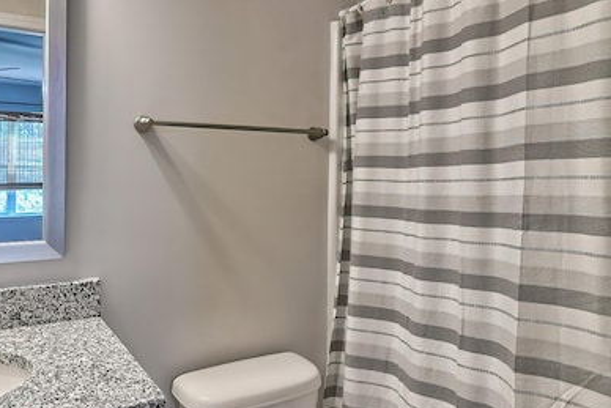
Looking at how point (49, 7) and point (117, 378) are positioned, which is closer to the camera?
point (117, 378)

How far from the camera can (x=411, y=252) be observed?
4.74 feet

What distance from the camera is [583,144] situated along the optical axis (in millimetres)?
1052

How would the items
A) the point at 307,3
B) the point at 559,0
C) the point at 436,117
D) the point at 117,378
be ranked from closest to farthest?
1. the point at 117,378
2. the point at 559,0
3. the point at 436,117
4. the point at 307,3

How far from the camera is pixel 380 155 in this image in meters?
1.57

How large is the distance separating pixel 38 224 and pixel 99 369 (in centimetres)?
48

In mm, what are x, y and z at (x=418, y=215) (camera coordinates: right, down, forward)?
(316, 34, 1414)

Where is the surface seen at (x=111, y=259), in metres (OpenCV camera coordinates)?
(-0.55, 0.16, 1.30)

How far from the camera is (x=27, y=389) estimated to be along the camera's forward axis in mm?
815

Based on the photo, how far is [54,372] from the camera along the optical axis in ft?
2.94

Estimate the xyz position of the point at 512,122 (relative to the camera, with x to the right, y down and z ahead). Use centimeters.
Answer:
(48, -19, 119)

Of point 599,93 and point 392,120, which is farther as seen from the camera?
point 392,120

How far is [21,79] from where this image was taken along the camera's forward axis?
1175 mm

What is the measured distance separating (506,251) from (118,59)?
3.71 feet

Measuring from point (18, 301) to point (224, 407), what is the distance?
0.61 m

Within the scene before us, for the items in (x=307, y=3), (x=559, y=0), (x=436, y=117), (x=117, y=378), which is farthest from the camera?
(x=307, y=3)

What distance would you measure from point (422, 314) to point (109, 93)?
3.53ft

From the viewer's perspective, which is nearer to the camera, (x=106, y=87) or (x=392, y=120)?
(x=106, y=87)

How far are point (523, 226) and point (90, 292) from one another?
1.10 metres

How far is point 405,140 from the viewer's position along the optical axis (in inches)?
58.6

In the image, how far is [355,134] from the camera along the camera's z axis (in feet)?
5.43

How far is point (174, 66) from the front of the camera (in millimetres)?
1398

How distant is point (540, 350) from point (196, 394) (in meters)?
0.87
